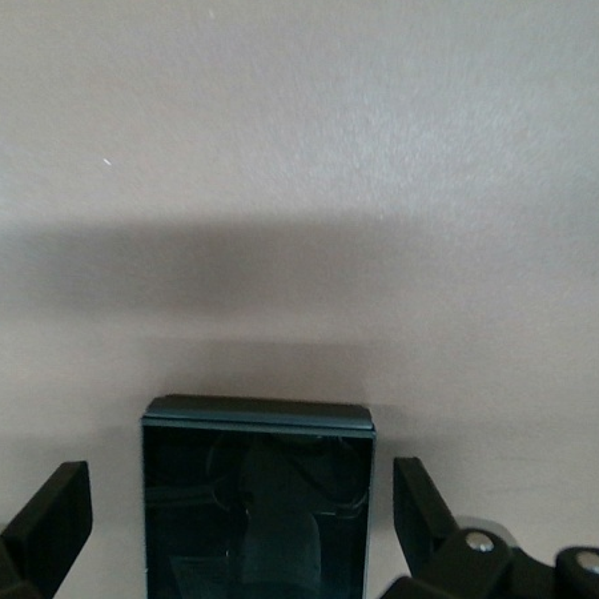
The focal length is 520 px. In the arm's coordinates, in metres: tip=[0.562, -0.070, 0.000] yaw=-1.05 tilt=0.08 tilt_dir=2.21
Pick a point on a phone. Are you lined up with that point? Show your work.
Phone: pixel (257, 519)
Where the gripper would land: (242, 469)
Error right in the picture ≈ 0.005 m
Error up in the picture ≈ -0.013 m
Picture right, in the arm's axes = (cos(yaw), sin(yaw)) = (cos(-1.05), sin(-1.05)) = (0.498, -0.867)
Picture up, in the arm's axes = (-sin(yaw), cos(yaw)) = (0.867, 0.498)
Move = error right * picture right + error up * picture up = 0.005 * (0.498, -0.867) + (-0.013) * (0.867, 0.498) = (-0.009, -0.011) m
Goal = tip + move = (0.562, -0.070) + (-0.009, -0.011) = (0.553, -0.081) m
Length of the move = sqrt((-0.009)^2 + (-0.011)^2) = 0.014 m
Lined up (within 0.02 m)? 0.014 < 0.02, so yes
